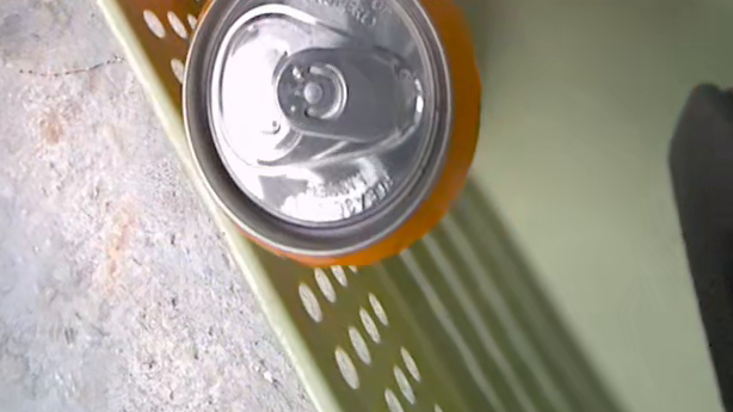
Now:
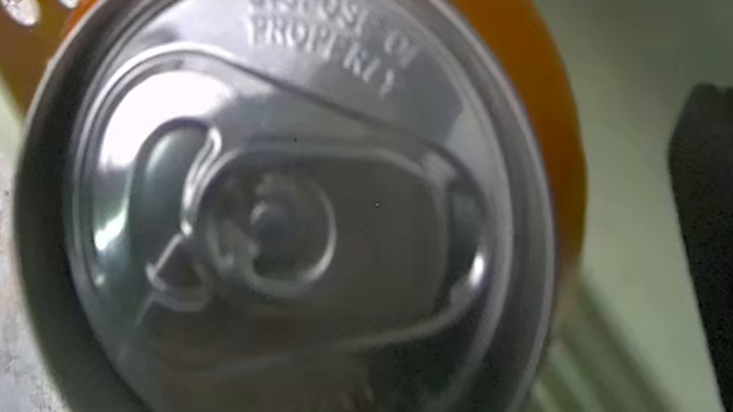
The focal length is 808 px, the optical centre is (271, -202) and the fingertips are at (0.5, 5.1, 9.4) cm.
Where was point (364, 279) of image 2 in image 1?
[361, 113]
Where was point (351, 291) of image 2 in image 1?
[355, 120]
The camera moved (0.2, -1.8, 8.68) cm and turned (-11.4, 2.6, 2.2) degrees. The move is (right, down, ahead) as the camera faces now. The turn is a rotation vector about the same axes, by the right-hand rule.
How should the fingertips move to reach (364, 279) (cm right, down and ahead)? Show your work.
Match in image 1: (361, 113)
Lens distortion: small
Corrected for the turn = (361, 113) rotated by (11.4, -2.6, -2.2) degrees = (328, -65)
Shift in y = -65 - 279 = -344 px
Pixels from centre = -65 - (-202) = 137 px
Depth = (focal length · move down - pixels from centre · move ahead) / shift = (808 · (-1.8) - 137 · 8.68) / (-344) = (-1454.4 - 1189.16) / (-344) = -2643.56 / (-344) = 7.7 cm
Right of the camera ≈ 0.9 cm
Down from the camera ≈ 4.3 cm
From the fingertips = (right, down, depth) - fingertips = (0.9, 4.3, 7.7) - (0.5, 5.1, 9.4) = (0.4, -0.8, -1.7) cm
Between the fingers? maybe
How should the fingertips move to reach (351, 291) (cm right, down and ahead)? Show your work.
Match in image 1: (355, 120)
Lens distortion: small
Corrected for the turn = (355, 120) rotated by (11.4, -2.6, -2.2) degrees = (323, -58)
Shift in y = -58 - 291 = -349 px
Pixels from centre = -58 - (-202) = 144 px
Depth = (focal length · move down - pixels from centre · move ahead) / shift = (808 · (-1.8) - 144 · 8.68) / (-349) = (-1454.4 - 1249.92) / (-349) = -2704.32 / (-349) = 7.7 cm
Right of the camera ≈ 0.8 cm
Down from the camera ≈ 4.4 cm
From the fingertips = (right, down, depth) - fingertips = (0.8, 4.4, 7.7) - (0.5, 5.1, 9.4) = (0.3, -0.7, -1.7) cm
Between the fingers? maybe
